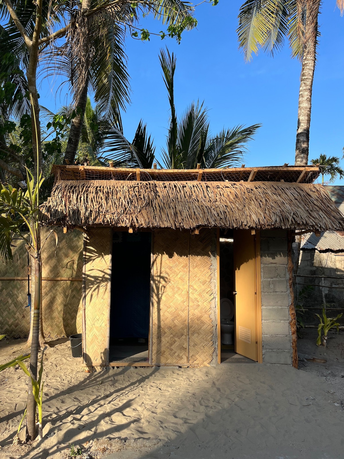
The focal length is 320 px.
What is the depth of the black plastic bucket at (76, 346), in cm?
471.9
